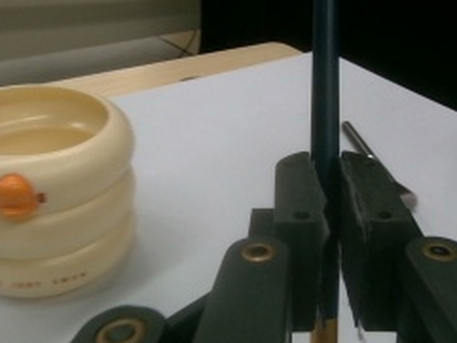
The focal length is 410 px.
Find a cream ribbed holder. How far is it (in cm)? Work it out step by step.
Position in the image: (54, 245)
Opposite edges: (25, 86), (25, 296)
Apparent size = 296 - 86 = 210 px
Actual size: about 12.3 cm
Distance from the camera = focal length * actual size / apparent size = 410 * 12.3 / 210 = 24.0 cm
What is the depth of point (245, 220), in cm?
32.8
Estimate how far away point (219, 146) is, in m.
0.41
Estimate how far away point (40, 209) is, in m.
0.20
